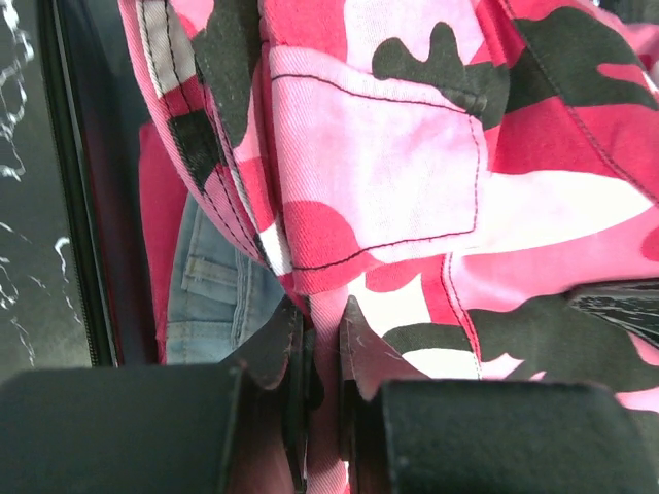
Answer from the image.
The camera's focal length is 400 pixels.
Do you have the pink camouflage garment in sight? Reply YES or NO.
YES

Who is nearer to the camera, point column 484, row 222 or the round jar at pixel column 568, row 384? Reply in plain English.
I can't find the round jar in this picture.

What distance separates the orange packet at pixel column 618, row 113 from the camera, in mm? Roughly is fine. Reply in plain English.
I can't answer that: there isn't an orange packet in the photo.

